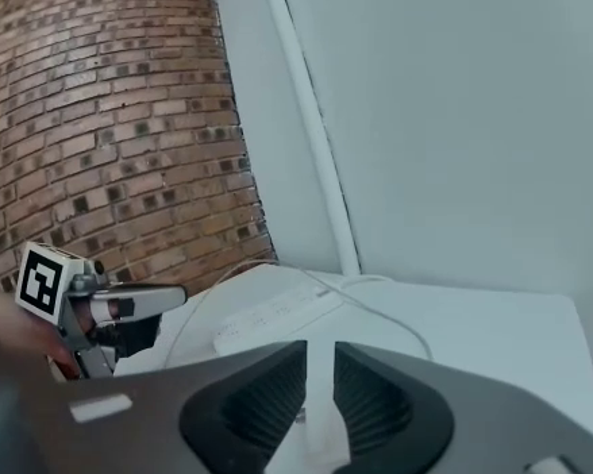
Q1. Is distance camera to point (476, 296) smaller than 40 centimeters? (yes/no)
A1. yes

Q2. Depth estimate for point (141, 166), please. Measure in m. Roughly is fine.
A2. It's roughly 0.55 meters from the lens.

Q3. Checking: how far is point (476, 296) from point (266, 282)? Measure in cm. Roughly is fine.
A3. Straight line: 48 centimeters.

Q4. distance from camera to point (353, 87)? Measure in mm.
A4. About 311 millimeters from the camera.

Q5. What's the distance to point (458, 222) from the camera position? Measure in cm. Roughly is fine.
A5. Close to 24 centimeters.

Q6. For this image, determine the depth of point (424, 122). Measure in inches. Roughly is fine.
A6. Approximately 9 inches.

